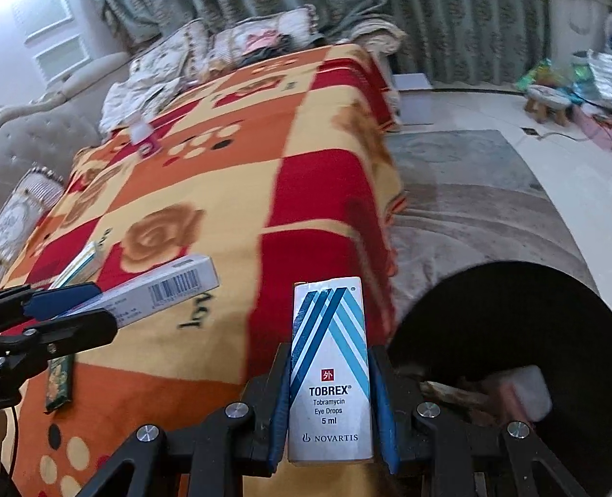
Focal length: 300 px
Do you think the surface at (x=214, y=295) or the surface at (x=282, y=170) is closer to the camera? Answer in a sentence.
For the surface at (x=214, y=295) versus the surface at (x=282, y=170), closer to the camera is the surface at (x=214, y=295).
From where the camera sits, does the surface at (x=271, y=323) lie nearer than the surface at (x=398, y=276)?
yep
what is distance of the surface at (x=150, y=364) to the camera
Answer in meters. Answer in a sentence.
The photo places the surface at (x=150, y=364) at a depth of 0.201 m.
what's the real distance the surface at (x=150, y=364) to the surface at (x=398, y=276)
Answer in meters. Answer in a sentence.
The surface at (x=398, y=276) lies at a distance from the surface at (x=150, y=364) of about 0.678 m.
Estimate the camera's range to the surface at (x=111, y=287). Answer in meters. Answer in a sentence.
From the lens, the surface at (x=111, y=287) is about 0.286 m away.
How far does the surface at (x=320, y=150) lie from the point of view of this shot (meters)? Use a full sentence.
The distance from the camera to the surface at (x=320, y=150) comes out to 0.335 m.
